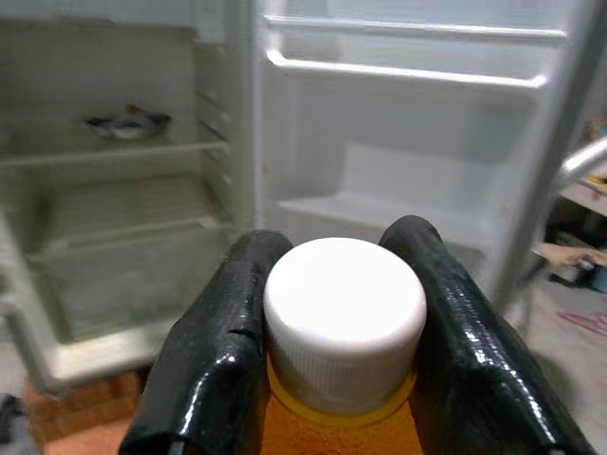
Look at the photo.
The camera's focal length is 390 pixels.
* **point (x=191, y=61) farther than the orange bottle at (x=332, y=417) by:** 80.7 cm
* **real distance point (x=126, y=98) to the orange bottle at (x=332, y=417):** 93.5 cm
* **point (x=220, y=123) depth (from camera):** 77.1 cm
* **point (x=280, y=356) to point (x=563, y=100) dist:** 43.9 cm
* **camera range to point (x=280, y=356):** 6.5 cm
